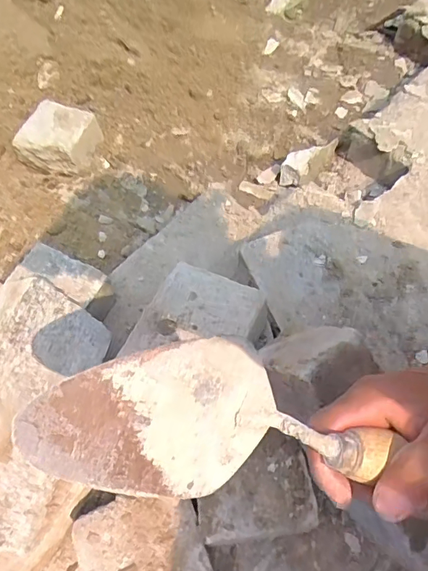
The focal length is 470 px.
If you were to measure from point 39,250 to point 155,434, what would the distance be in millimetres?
400

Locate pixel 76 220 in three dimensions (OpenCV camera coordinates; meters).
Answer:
(-0.209, -0.099, 0.715)

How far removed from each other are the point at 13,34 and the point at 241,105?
0.457m

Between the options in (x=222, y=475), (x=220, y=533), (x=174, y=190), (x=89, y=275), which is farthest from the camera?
(x=174, y=190)

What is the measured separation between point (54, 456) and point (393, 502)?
168mm

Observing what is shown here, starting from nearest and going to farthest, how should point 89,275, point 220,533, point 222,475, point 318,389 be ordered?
point 222,475
point 318,389
point 220,533
point 89,275

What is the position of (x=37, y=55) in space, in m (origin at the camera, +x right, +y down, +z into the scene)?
(-0.322, -0.420, 0.863)

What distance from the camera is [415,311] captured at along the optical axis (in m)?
0.563

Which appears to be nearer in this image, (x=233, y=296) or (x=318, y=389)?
(x=318, y=389)

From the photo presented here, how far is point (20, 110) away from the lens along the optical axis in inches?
32.00

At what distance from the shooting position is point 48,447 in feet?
0.669

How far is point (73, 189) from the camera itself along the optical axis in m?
0.742

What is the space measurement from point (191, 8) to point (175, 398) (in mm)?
917

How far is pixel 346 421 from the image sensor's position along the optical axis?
0.261m

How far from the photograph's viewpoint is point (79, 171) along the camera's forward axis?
755mm

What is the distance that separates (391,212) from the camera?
63.9 cm

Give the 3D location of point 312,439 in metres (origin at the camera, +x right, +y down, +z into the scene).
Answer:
(0.054, 0.084, 0.255)

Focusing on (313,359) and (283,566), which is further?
(283,566)

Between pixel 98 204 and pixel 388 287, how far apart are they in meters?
0.447

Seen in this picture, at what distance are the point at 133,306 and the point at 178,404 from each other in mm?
370

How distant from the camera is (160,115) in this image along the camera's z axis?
2.634ft

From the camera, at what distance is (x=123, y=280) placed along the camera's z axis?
2.003 feet
